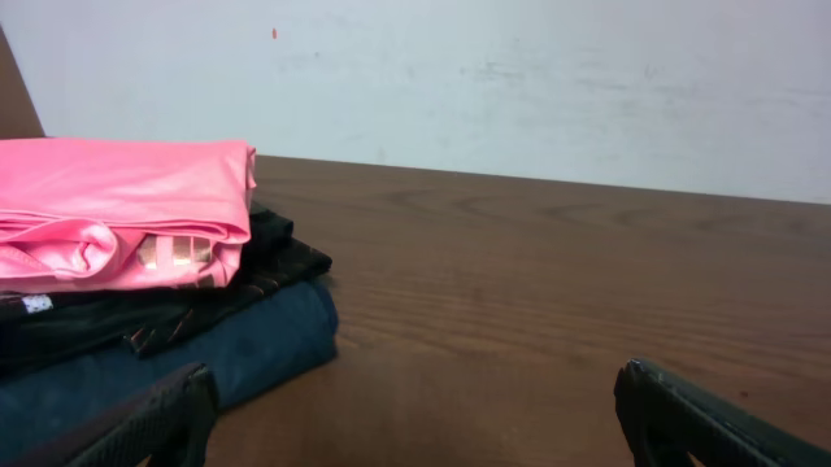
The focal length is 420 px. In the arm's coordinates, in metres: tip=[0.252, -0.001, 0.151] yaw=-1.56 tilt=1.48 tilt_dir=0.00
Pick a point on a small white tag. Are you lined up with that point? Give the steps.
Small white tag: at (37, 302)
Spot straight below the gripper: below the image
Offset right in the image: about -0.179 m
Offset up in the image: about 0.093 m
Image right, in the arm's axes = (cos(yaw), sin(yaw)) = (cos(-1.56), sin(-1.56)) = (0.011, -1.000)
Image up, in the arm's axes = (-sin(yaw), cos(yaw)) = (1.000, 0.011)
Move = offset right * image right + offset up * image up = -0.179 * (0.011, -1.000) + 0.093 * (1.000, 0.011) = (0.091, 0.180) m
New position = tip + move = (0.252, -0.001) + (0.091, 0.180) = (0.343, 0.179) m
Length of the move = sqrt(0.091^2 + 0.180^2) = 0.202 m
Lined up (within 0.02 m)? 0.202 >= 0.02, so no
